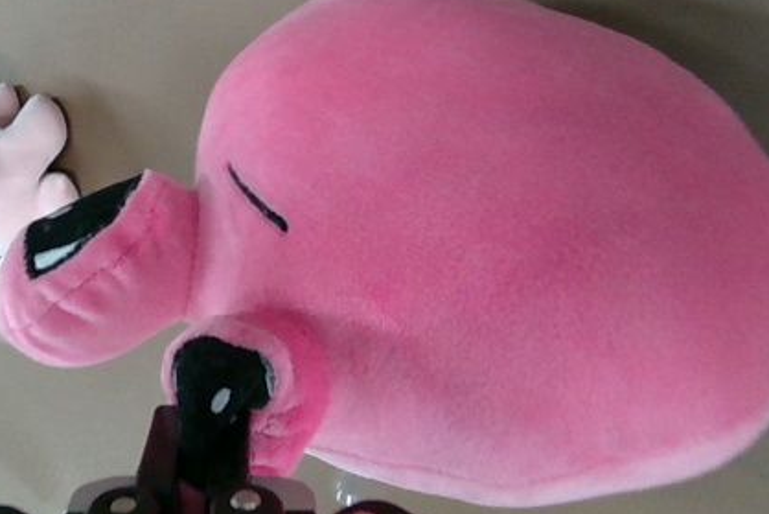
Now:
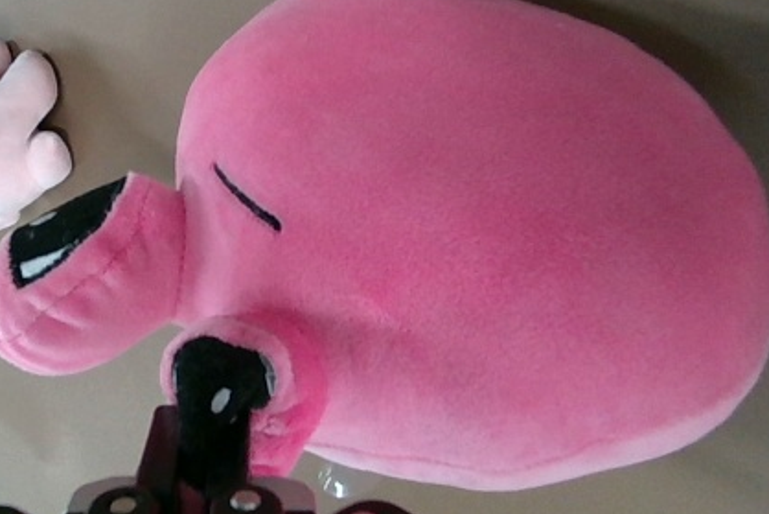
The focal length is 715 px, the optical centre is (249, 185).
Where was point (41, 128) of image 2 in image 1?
[51, 169]
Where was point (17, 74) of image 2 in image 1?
[27, 118]
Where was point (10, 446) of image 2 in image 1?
[8, 488]
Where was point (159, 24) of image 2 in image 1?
[170, 70]
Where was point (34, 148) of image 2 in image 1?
[43, 189]
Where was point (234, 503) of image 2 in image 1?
on the gripper
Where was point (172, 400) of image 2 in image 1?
on the gripper
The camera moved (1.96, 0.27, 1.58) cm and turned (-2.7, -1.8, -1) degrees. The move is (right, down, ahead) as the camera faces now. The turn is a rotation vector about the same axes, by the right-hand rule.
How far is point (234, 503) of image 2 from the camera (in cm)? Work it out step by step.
In image 1: it moves with the camera, so can't triangulate
Depth ≈ 11.6 cm
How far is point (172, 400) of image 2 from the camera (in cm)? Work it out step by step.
In image 1: it moves with the camera, so can't triangulate
Depth ≈ 15.4 cm
